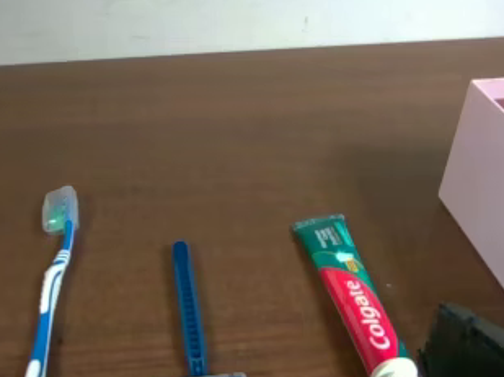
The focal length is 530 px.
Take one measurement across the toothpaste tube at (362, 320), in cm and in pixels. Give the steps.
True size ≈ 2.1 cm
Edge pixels: (348, 328), (382, 310)
Apparent size = √((382 − 348)² + (328 − 310)²) = 38 px
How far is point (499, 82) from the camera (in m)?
0.340
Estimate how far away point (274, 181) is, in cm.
41.2
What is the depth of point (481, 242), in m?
0.330
